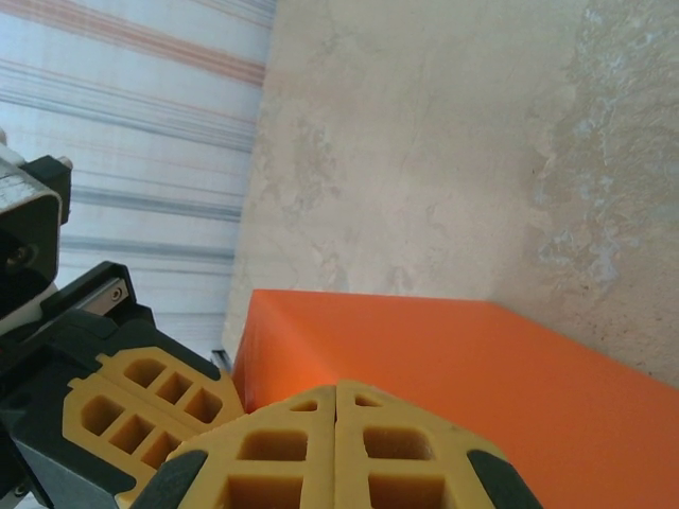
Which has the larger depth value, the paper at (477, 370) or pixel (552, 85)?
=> pixel (552, 85)
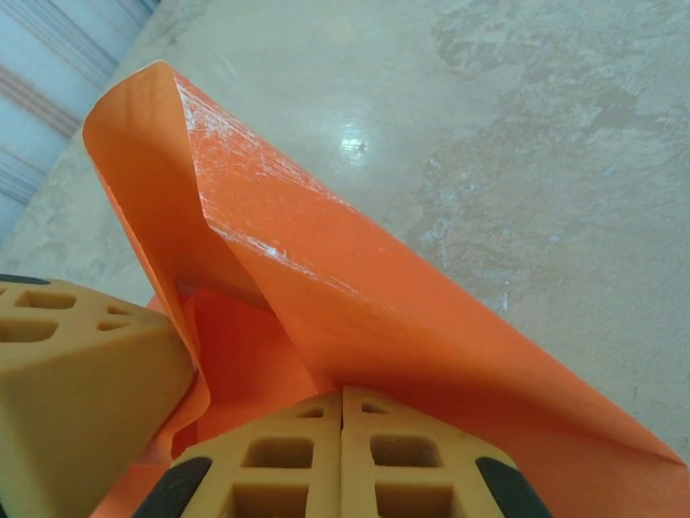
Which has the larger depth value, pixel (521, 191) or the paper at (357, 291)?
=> pixel (521, 191)
